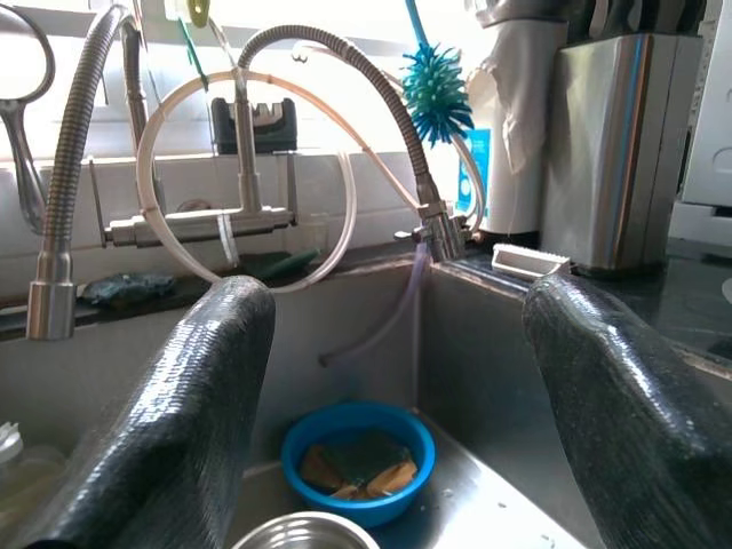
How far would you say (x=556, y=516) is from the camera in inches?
17.57

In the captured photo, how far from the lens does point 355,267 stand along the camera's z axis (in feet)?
1.78

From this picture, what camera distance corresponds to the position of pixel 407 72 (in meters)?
0.40

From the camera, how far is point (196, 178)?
0.48 meters

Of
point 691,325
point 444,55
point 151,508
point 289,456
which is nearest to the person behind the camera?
point 151,508

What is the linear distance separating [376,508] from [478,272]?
25.9 centimetres

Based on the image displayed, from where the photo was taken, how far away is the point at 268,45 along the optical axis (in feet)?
1.41

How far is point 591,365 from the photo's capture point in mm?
73

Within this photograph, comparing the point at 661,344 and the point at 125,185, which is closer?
the point at 661,344

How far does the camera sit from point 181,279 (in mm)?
453

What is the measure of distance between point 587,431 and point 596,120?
1.469ft

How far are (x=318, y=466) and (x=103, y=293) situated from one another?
0.28 m

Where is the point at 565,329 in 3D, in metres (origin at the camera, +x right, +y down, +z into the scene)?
(0.036, 0.011, 0.083)

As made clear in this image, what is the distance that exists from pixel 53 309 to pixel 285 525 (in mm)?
270

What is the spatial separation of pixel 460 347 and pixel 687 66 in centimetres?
35.5

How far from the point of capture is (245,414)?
0.08 meters

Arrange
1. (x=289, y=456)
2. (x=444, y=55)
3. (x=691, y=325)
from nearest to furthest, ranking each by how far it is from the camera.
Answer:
(x=691, y=325) → (x=444, y=55) → (x=289, y=456)

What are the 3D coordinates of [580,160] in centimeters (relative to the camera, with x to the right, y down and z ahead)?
(21.5, -11.4, 46.3)

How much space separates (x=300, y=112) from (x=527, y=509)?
0.50 m

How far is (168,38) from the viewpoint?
15.79 inches

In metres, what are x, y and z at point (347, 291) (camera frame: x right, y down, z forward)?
(-0.028, 0.022, 0.537)

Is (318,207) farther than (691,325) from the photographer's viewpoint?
Yes

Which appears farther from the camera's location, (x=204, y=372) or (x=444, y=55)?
(x=444, y=55)
